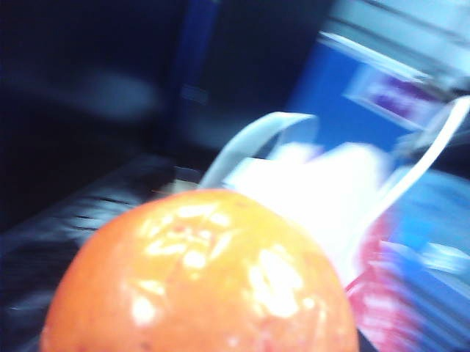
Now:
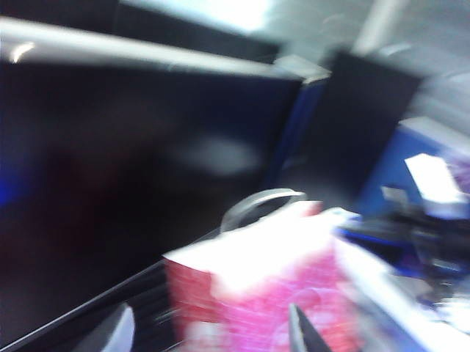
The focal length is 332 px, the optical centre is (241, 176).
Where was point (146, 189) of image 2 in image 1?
out of view
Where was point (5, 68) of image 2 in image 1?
out of view
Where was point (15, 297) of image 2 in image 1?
out of view
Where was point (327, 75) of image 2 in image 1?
out of view
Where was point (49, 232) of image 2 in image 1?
out of view
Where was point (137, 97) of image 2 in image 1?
out of view
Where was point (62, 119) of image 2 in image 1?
out of view
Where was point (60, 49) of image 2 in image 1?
out of view
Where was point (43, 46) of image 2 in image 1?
out of view
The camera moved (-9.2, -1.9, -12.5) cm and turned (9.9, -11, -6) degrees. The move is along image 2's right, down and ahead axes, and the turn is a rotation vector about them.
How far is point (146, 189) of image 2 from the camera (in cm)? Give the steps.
Match in image 1: out of view, so can't triangulate
Depth by eye ~ 43.8 cm
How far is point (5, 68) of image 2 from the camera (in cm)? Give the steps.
Match in image 1: out of view, so can't triangulate
Depth by eye ~ 24.3 cm
